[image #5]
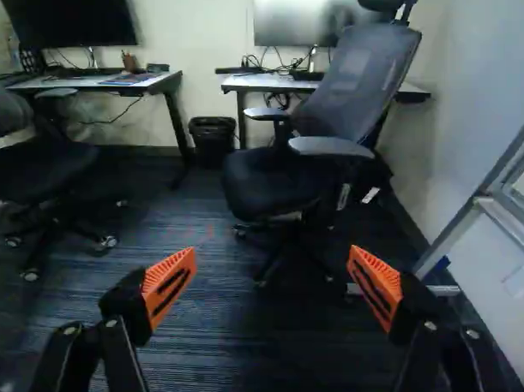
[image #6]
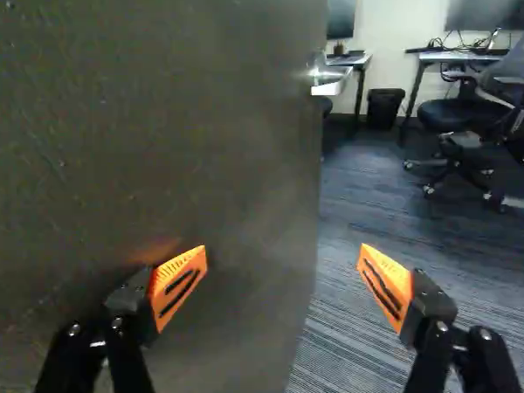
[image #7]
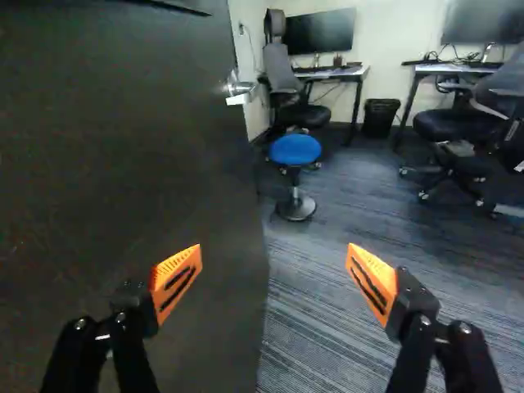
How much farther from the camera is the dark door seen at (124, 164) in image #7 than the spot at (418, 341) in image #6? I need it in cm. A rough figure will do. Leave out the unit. 10
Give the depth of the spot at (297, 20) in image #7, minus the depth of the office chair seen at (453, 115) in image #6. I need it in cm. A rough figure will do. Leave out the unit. 87
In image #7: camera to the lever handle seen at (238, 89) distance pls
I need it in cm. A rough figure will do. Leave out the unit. 47
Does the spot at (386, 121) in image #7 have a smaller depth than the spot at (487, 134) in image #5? no
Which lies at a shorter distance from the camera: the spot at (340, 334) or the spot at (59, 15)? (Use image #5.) spot at (340, 334)
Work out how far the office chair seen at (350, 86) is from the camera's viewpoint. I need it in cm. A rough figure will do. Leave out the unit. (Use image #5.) 73
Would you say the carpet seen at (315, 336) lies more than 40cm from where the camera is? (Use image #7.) yes
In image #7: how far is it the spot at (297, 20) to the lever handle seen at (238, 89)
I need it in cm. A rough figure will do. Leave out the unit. 240
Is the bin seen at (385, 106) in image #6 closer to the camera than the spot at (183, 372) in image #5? no
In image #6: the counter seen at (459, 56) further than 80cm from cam yes
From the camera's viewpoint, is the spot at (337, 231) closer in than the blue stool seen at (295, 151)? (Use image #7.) no
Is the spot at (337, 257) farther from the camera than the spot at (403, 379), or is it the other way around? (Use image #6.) spot at (337, 257)
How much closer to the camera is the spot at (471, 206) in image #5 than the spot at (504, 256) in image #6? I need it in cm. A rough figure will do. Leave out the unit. 43
